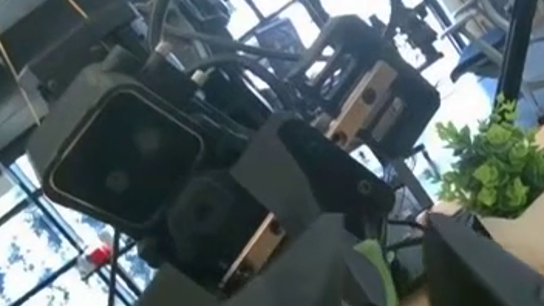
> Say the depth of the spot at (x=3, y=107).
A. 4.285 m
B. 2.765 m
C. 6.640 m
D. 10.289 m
A. 4.285 m
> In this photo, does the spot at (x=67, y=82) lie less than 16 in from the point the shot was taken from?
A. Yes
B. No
A. Yes
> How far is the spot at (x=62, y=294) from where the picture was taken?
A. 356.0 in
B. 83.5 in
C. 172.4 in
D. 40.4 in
C. 172.4 in
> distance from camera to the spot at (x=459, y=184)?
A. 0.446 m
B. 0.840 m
A. 0.446 m
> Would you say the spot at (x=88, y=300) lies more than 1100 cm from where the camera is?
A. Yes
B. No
B. No
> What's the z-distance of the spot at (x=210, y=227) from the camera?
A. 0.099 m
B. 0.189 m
B. 0.189 m
